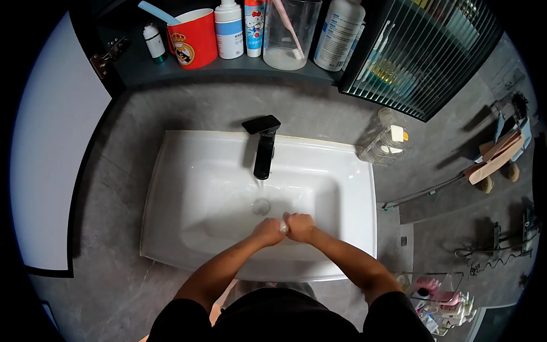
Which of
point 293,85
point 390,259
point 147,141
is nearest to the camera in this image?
point 293,85

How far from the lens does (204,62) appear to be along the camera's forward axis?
242 millimetres

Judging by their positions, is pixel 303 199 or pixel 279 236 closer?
pixel 279 236

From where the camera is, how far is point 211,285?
10.92 inches

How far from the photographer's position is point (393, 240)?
1407 millimetres

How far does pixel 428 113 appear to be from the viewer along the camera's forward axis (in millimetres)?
260

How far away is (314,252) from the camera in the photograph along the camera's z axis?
0.51m

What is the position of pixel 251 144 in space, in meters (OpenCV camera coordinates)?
(-0.099, -0.114, 0.600)

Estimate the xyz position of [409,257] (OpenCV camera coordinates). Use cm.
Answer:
(141.3, 87.0, 138.0)

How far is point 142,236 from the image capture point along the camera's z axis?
17.74 inches

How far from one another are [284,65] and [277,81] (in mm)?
122

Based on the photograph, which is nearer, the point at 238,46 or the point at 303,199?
the point at 238,46

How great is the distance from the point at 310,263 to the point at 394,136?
0.46 m

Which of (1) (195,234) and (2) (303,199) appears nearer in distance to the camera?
(1) (195,234)

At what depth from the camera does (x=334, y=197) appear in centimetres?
58.8

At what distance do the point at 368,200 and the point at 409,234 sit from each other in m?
1.47

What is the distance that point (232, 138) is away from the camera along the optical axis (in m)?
0.59

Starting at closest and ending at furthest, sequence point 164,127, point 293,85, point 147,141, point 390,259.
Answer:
point 293,85, point 147,141, point 164,127, point 390,259

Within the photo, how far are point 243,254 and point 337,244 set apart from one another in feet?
0.74

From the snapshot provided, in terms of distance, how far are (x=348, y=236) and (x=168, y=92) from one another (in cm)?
71.4

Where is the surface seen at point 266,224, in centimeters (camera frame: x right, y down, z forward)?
(-3.7, 13.2, 47.7)

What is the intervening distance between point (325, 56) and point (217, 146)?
469 millimetres

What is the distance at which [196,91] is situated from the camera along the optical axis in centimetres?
39.8
